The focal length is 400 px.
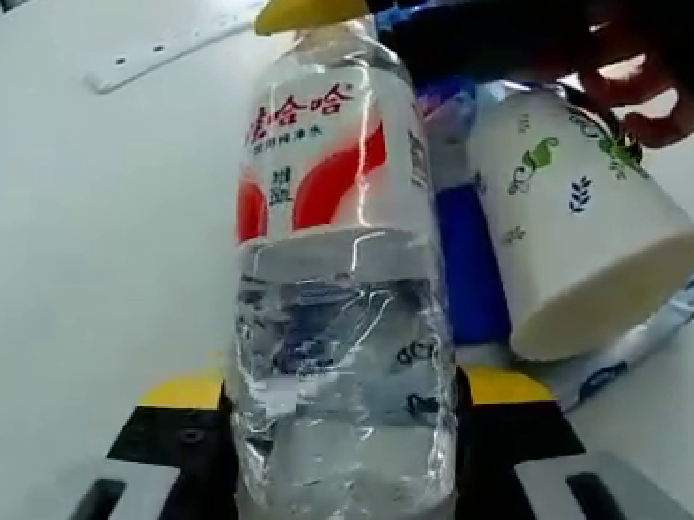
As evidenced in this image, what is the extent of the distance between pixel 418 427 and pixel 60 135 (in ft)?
0.867

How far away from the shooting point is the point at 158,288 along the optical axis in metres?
0.148

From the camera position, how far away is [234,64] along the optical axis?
248mm

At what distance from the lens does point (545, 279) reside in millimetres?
86

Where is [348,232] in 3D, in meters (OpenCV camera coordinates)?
(0.000, -0.006, 0.094)

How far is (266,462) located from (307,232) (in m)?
0.057

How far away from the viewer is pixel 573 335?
0.103 metres

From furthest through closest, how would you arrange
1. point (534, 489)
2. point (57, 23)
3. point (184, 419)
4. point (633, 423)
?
point (57, 23) → point (633, 423) → point (184, 419) → point (534, 489)

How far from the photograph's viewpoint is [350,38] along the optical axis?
11.9 centimetres

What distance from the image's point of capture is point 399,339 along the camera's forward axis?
0.287ft

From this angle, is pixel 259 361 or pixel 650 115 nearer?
pixel 259 361

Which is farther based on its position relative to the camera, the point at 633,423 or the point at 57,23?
the point at 57,23

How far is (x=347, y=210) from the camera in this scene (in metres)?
0.095

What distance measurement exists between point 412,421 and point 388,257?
0.127ft

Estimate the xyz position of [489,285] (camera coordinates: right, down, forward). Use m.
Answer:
(0.052, 0.010, 0.138)

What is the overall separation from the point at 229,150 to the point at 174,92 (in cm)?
8.0

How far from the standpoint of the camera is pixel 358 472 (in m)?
0.079

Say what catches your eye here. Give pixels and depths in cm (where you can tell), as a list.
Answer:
- blue tissue pack (474, 279): 14.0 cm
- paper cup (577, 223): 8.6 cm
- round white table (15, 270): 14.4 cm
- long white strip (174, 45): 26.7 cm
- clear water bottle (343, 307)
